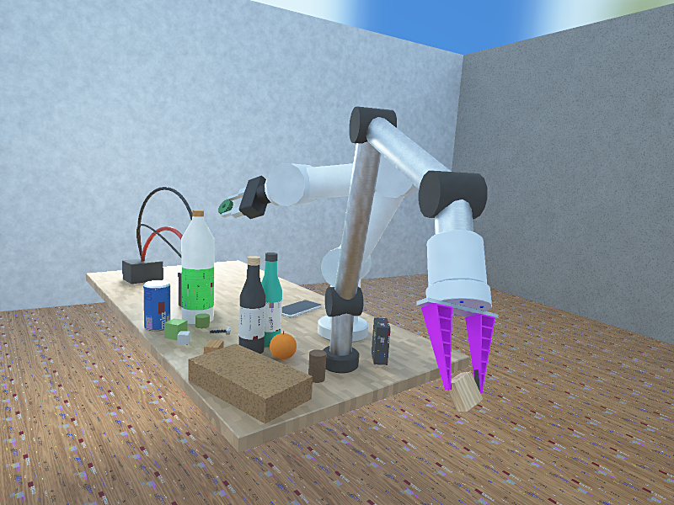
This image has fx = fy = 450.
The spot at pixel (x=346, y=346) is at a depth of 1005 mm.
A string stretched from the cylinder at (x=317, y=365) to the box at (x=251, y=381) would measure 158 mm.
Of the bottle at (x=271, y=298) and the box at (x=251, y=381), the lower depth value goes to the box.
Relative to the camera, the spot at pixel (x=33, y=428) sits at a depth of 1901 mm.
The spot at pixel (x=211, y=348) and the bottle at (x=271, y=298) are 180 mm apart.
